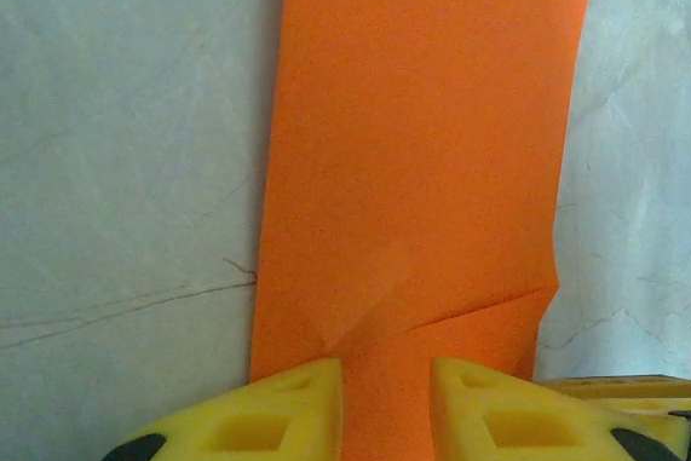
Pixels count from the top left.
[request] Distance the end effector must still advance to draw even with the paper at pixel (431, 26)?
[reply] Around 35mm
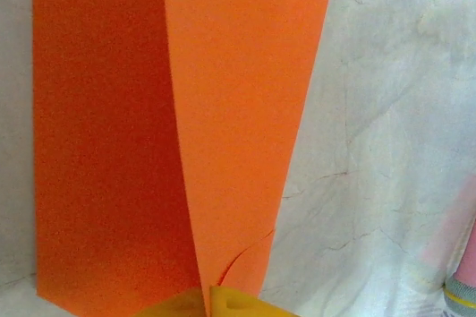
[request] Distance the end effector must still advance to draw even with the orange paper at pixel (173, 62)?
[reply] Around 23mm
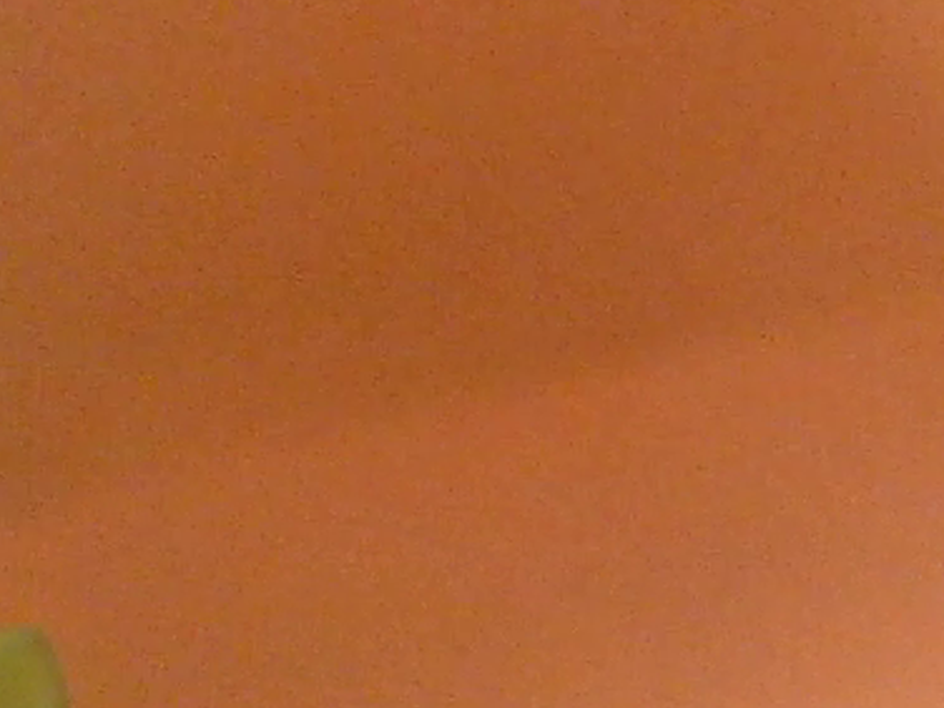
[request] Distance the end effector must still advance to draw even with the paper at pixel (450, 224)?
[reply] Around 43mm
